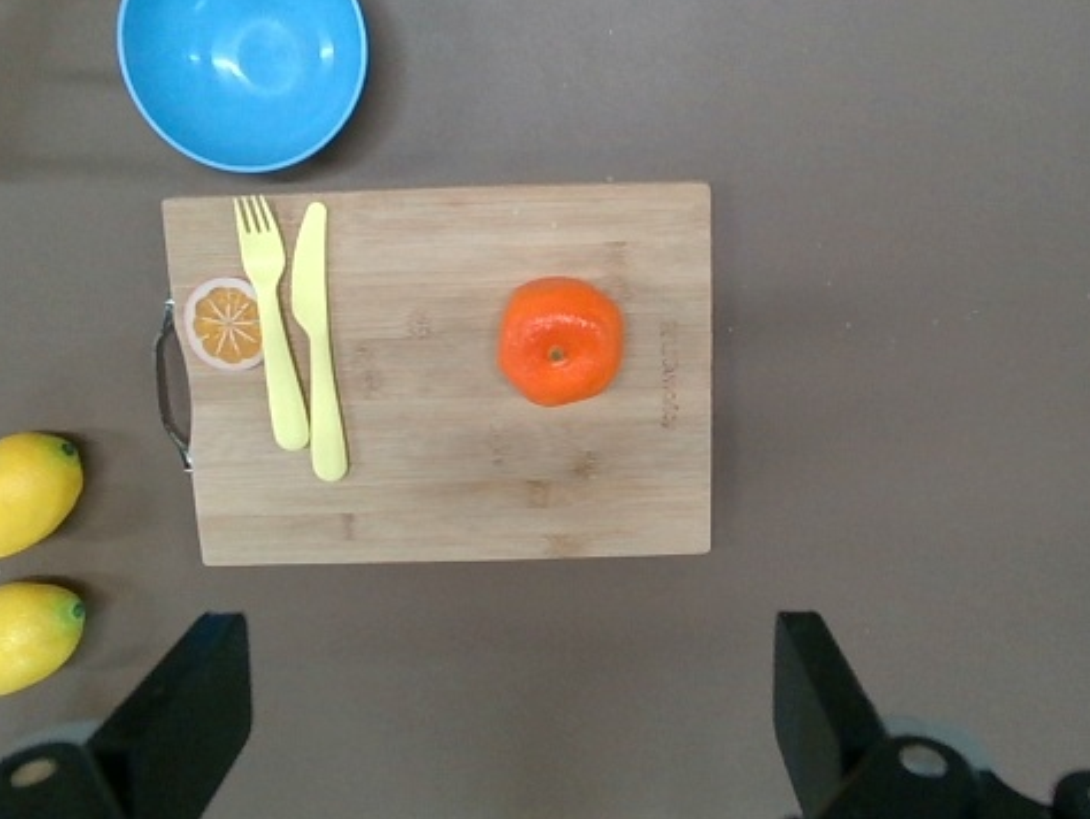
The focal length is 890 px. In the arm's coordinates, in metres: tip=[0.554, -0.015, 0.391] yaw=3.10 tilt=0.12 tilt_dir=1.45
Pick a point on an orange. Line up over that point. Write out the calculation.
Orange: pixel (559, 348)
Spot straight below the gripper: (559, 267)
Gap right in the picture: about 0.001 m
Gap up in the picture: about -0.035 m
Picture right, in the arm's axes = (cos(yaw), sin(yaw)) = (cos(3.10), sin(3.10)) = (-0.999, 0.042)
Picture up, in the arm's axes = (-sin(yaw), cos(yaw)) = (-0.042, -0.999)
Move = gap right * picture right + gap up * picture up = 0.001 * (-0.999, 0.042) + (-0.035) * (-0.042, -0.999) = (0.000, 0.035) m
Target = tip + move = (0.554, -0.015) + (0.000, 0.035) = (0.554, 0.020) m
Length of the move = sqrt(0.000^2 + 0.035^2) = 0.035 m
Lined up before moving (within 0.02 m)? 0.035 >= 0.02, so no
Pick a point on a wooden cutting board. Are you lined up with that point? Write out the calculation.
Wooden cutting board: pixel (467, 470)
Spot straight below the gripper: (559, 267)
Gap right in the picture: about -0.060 m
Gap up in the picture: about -0.129 m
Picture right, in the arm's axes = (cos(yaw), sin(yaw)) = (cos(3.10), sin(3.10)) = (-0.999, 0.042)
Picture up, in the arm's axes = (-sin(yaw), cos(yaw)) = (-0.042, -0.999)
Move = gap right * picture right + gap up * picture up = -0.060 * (-0.999, 0.042) + (-0.129) * (-0.042, -0.999) = (0.065, 0.126) m
Target = tip + move = (0.554, -0.015) + (0.065, 0.126) = (0.619, 0.111) m
Length of the move = sqrt(0.065^2 + 0.126^2) = 0.142 m
Lined up (within 0.02 m)? 0.142 >= 0.02, so no
